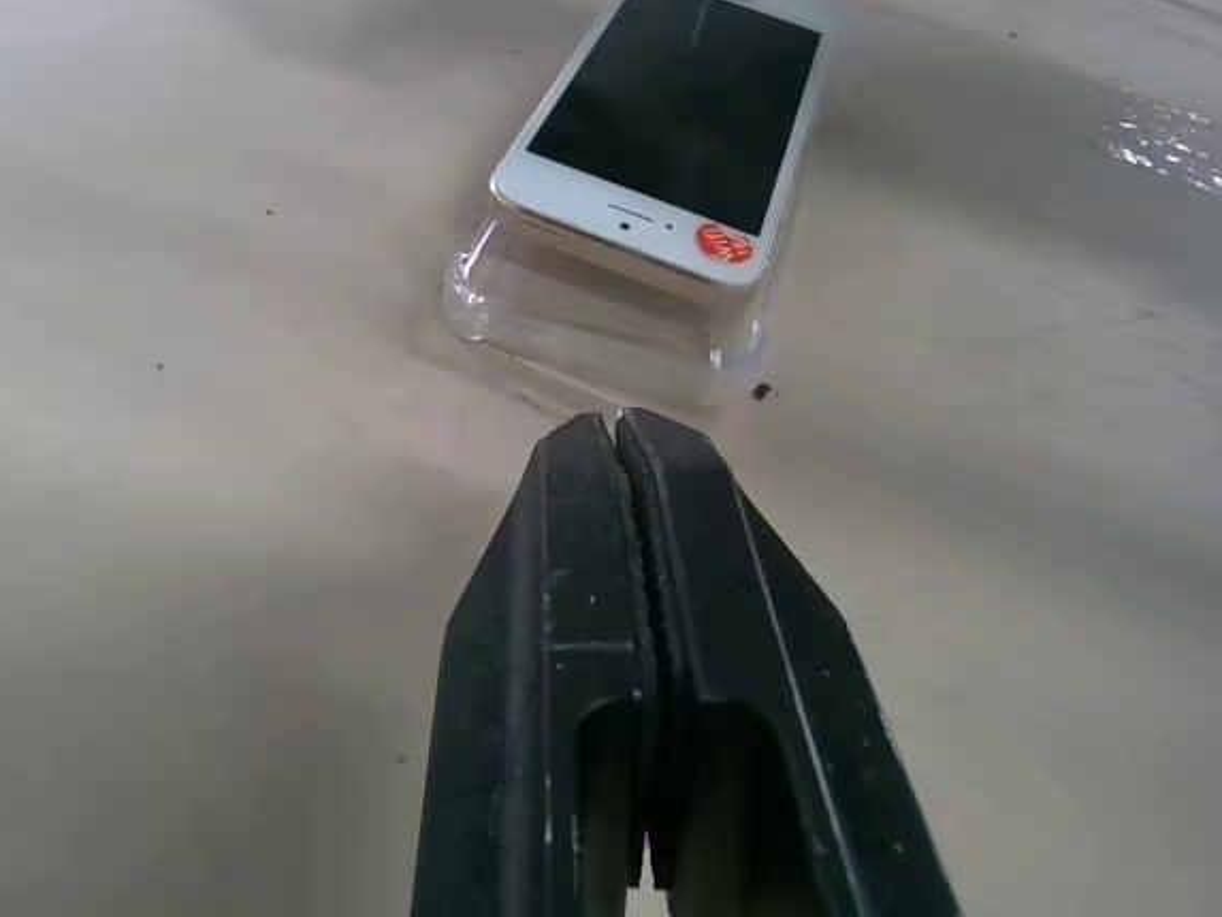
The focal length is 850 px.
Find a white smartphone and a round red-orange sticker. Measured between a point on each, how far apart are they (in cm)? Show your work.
White smartphone: at (655, 154), depth ≈ 15.8 cm
Round red-orange sticker: at (726, 246), depth ≈ 14.6 cm
Gap in the image plane ≈ 2.2 cm
Depth gap = 15.8 − 14.6 = 1.2 cm
Total distance = √(gap in the image plane² + depth gap²) = √(2.2² + 1.2²) = 2.5 cm
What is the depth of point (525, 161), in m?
0.15
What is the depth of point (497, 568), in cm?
7.0
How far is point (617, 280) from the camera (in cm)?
14.6
